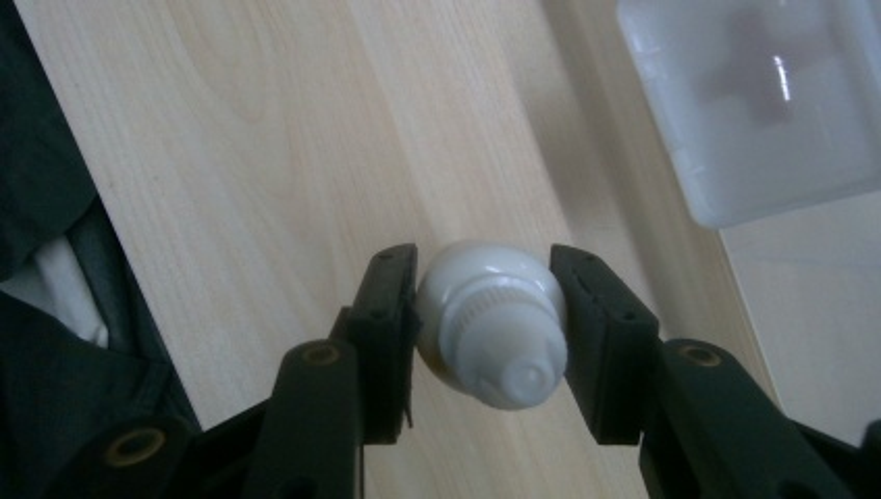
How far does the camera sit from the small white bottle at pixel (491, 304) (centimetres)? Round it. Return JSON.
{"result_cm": 8}
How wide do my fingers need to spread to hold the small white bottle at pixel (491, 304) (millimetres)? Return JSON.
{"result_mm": 26}
